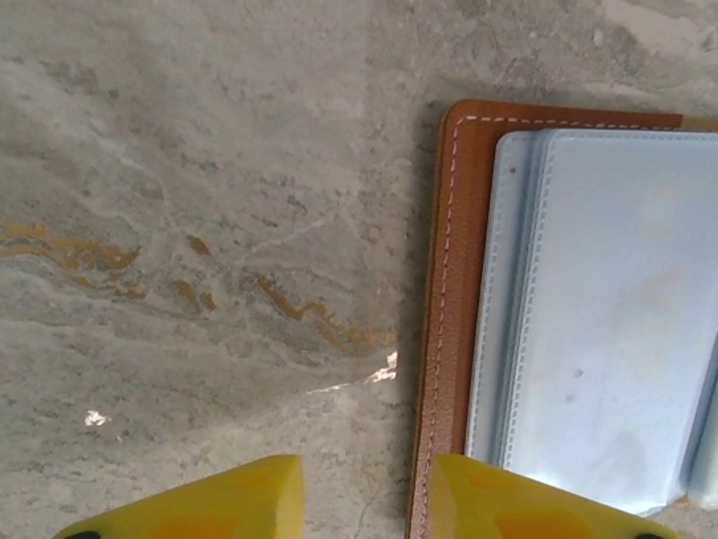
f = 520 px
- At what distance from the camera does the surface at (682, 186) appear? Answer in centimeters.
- The camera is 10.8 centimeters from the surface at (682, 186).
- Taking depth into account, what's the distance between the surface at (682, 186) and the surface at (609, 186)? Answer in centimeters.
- Somewhere around 1.9 centimeters.
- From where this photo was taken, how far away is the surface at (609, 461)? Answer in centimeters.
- Maybe 12.4 centimeters.
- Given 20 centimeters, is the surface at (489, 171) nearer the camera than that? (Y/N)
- Y
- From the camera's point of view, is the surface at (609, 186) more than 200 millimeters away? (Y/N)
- N
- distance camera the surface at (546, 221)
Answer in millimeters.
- 101 millimeters from the camera.
